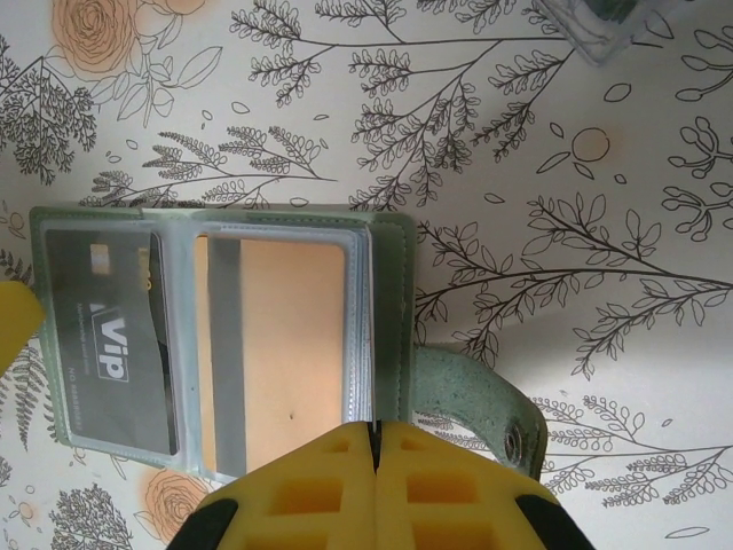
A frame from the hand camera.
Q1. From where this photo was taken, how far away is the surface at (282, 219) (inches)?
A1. approximately 5.7 in

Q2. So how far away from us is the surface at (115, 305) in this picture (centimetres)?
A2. approximately 16.6 cm

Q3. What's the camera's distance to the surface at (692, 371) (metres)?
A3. approximately 0.118 m

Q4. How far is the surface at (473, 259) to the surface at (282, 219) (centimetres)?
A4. approximately 6.2 cm

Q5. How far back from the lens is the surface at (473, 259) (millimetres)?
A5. approximately 132 mm

